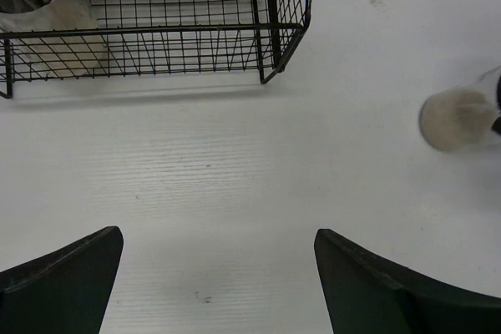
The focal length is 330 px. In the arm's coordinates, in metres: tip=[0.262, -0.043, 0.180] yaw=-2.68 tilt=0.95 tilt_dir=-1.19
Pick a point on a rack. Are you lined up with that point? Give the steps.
Rack: at (214, 17)
Going straight down, the gripper lands at: (204, 226)
Gap right in the image ≈ 0.006 m
Gap up in the image ≈ 0.207 m
Image right, in the arm's axes = (cos(yaw), sin(yaw)) = (cos(-2.68), sin(-2.68)) = (-0.895, -0.445)
Image up, in the arm's axes = (-sin(yaw), cos(yaw)) = (0.445, -0.895)
Move = gap right * image right + gap up * image up = 0.006 * (-0.895, -0.445) + 0.207 * (0.445, -0.895) = (0.087, -0.188) m
New position = tip + move = (0.262, -0.043) + (0.087, -0.188) = (0.349, -0.231) m
Length of the move = sqrt(0.087^2 + (-0.188)^2) = 0.207 m
Lined up (within 0.02 m)? 0.207 >= 0.02, so no
